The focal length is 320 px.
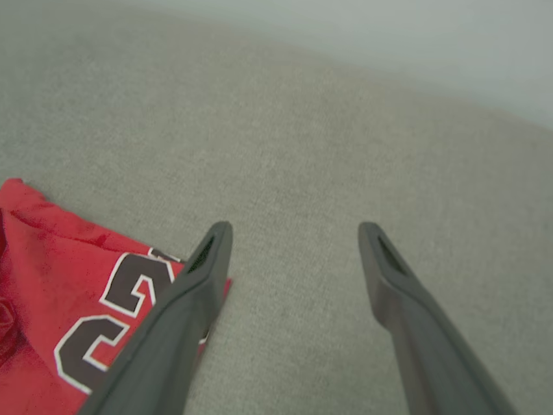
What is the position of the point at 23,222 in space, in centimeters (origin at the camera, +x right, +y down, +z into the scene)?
(-19.1, 1.1, 24.4)

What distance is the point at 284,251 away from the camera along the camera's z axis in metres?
0.258

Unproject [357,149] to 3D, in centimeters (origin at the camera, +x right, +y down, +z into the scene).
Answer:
(7.9, -5.7, 31.2)

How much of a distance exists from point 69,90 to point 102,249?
20.7 centimetres

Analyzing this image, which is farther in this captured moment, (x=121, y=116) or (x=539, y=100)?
(x=539, y=100)

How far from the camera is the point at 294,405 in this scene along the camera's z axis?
0.211 metres

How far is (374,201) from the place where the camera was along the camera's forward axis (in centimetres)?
28.2

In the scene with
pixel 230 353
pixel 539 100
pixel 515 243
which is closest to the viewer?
pixel 230 353

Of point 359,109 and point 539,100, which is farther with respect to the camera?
point 539,100

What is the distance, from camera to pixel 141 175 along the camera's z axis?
294 mm

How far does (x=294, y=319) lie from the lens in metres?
0.234

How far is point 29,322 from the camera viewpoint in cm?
20.3

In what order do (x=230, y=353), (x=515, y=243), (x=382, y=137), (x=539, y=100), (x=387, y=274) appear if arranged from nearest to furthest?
(x=387, y=274), (x=230, y=353), (x=515, y=243), (x=382, y=137), (x=539, y=100)

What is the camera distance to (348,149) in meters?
0.312

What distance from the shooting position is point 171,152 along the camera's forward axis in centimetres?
30.7

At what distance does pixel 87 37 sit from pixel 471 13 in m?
0.512

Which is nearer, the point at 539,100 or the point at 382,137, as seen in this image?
the point at 382,137

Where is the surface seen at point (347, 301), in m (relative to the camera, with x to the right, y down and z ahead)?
(0.054, 0.072, 0.240)

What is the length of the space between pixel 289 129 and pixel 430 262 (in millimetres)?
181

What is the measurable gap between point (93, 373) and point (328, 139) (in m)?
0.264

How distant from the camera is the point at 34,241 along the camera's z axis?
0.774 ft

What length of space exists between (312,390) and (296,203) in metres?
0.145

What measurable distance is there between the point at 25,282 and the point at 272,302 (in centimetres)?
16.9
